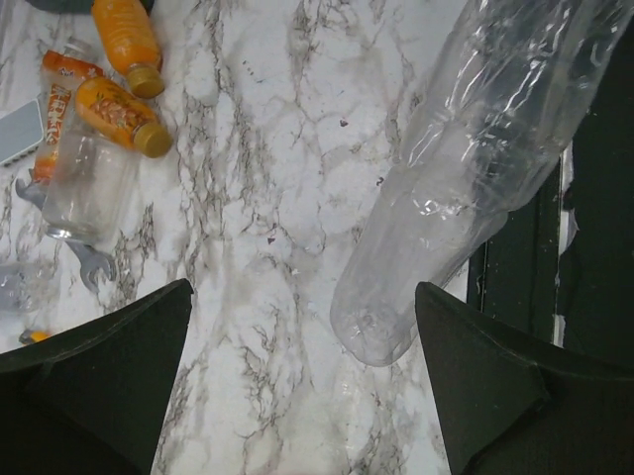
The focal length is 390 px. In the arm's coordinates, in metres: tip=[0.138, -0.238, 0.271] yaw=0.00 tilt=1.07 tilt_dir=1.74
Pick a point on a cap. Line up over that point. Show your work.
Cap: pixel (153, 141)
Going straight down, the gripper lands at: (387, 304)
Gap right in the picture ~ -0.263 m
Gap up in the picture ~ 0.189 m
Picture right, in the arm's axes = (cos(yaw), sin(yaw)) = (cos(0.00), sin(0.00)) = (1.000, 0.000)
Picture up, in the arm's axes = (-sin(yaw), cos(yaw)) = (0.000, 1.000)
Move = gap right * picture right + gap up * picture up = -0.263 * (1.000, 0.000) + 0.189 * (0.000, 1.000) = (-0.263, 0.189) m
Target = tip + move = (0.138, -0.238) + (-0.263, 0.189) = (-0.125, -0.049) m
Distance to move = sqrt((-0.263)**2 + 0.189**2) = 0.324 m
Lined up to begin with (within 0.02 m)? 0.324 >= 0.02, so no
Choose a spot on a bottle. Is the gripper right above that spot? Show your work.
Bottle: pixel (518, 73)
Going straight down, the gripper lands at: (387, 304)
Gap right in the picture ~ 0.079 m
Gap up in the picture ~ 0.070 m
Picture right, in the arm's axes = (cos(yaw), sin(yaw)) = (cos(0.00), sin(0.00)) = (1.000, 0.000)
Picture up, in the arm's axes = (-sin(yaw), cos(yaw)) = (0.000, 1.000)
Move = gap right * picture right + gap up * picture up = 0.079 * (1.000, 0.000) + 0.070 * (0.000, 1.000) = (0.079, 0.070) m
Target = tip + move = (0.138, -0.238) + (0.079, 0.070) = (0.217, -0.168) m
Distance to move = sqrt(0.079**2 + 0.070**2) = 0.106 m
Lined up (within 0.02 m)? 0.106 >= 0.02, so no
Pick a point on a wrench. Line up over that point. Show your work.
Wrench: pixel (93, 259)
Going straight down, the gripper lands at: (387, 304)
Gap right in the picture ~ -0.370 m
Gap up in the picture ~ 0.055 m
Picture right, in the arm's axes = (cos(yaw), sin(yaw)) = (cos(0.00), sin(0.00)) = (1.000, 0.000)
Picture up, in the arm's axes = (-sin(yaw), cos(yaw)) = (0.000, 1.000)
Move = gap right * picture right + gap up * picture up = -0.370 * (1.000, 0.000) + 0.055 * (0.000, 1.000) = (-0.370, 0.055) m
Target = tip + move = (0.138, -0.238) + (-0.370, 0.055) = (-0.232, -0.183) m
Distance to move = sqrt((-0.370)**2 + 0.055**2) = 0.374 m
Lined up to begin with (within 0.02 m)? 0.374 >= 0.02, so no
